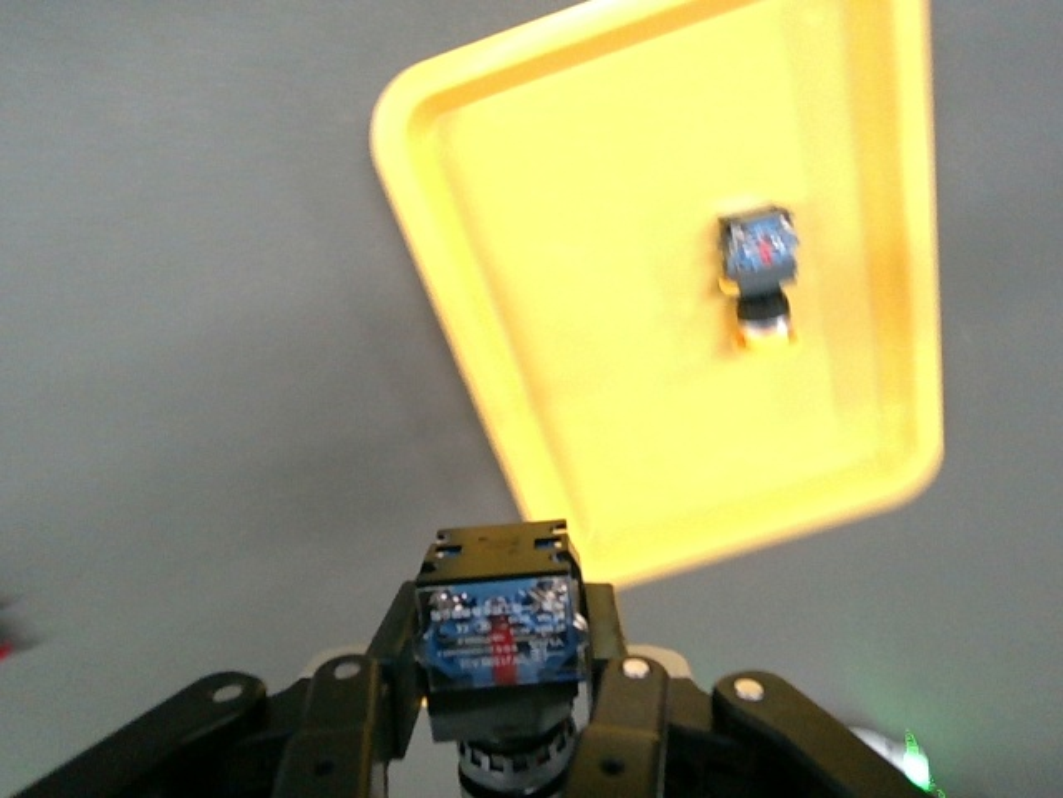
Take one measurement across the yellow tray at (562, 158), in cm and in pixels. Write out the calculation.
Physical size ≈ 28.5 cm
Edge pixels: (433, 298), (936, 280)
Apparent size = √((936 − 433)² + (298 − 280)²) = 503 px
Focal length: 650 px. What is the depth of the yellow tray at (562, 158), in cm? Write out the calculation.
Depth = focal length × physical size ÷ apparent size = 650 × 28.5 ÷ 503 = 36.8 cm
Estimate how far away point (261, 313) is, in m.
0.371
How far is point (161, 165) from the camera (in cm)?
33.2
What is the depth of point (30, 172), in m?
0.330
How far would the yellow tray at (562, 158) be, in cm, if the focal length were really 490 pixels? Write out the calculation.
Depth = focal length × physical size ÷ apparent size = 490 × 28.5 ÷ 503 = 27.8 cm
